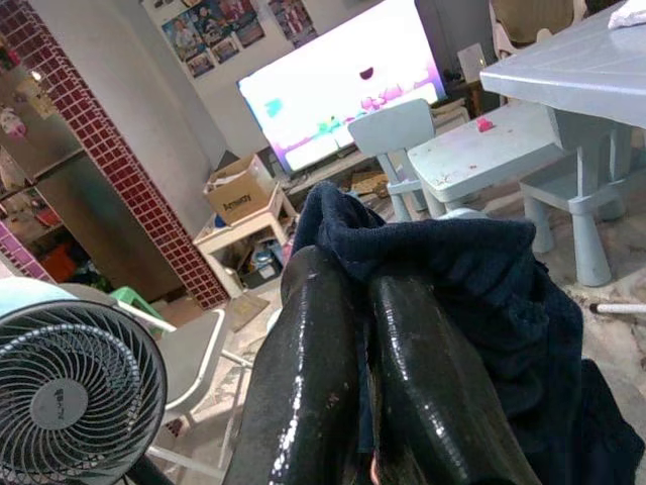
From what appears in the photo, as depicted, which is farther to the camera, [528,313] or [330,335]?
[528,313]

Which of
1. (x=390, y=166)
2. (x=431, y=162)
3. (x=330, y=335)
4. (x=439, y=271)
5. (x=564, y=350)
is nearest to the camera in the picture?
(x=330, y=335)

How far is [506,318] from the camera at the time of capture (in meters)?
0.10

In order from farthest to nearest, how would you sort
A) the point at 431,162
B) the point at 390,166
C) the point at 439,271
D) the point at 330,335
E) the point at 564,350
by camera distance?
1. the point at 390,166
2. the point at 431,162
3. the point at 564,350
4. the point at 439,271
5. the point at 330,335

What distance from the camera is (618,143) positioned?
99.1 cm

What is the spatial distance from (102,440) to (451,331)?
60.8 cm

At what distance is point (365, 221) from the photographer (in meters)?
0.10

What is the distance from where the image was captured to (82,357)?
0.53 m

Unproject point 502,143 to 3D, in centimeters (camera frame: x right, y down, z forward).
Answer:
(51.1, -29.3, 118.5)

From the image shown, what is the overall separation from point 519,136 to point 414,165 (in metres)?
0.33

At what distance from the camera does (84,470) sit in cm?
50.7

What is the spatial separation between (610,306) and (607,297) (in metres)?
0.07

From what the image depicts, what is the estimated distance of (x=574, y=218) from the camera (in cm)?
110.5

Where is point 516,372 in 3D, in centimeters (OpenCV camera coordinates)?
(5.0, 3.4, 10.7)

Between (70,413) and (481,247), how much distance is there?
60.6 centimetres

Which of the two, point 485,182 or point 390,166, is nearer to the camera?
point 485,182

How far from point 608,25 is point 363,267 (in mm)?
846

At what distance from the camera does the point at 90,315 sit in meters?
0.53

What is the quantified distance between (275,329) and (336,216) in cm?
2.9

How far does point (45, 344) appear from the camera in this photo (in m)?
0.52

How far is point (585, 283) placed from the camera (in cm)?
115.0

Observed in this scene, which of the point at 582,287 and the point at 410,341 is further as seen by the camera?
the point at 582,287

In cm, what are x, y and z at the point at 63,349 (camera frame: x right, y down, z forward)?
(-34.6, 13.7, 52.9)
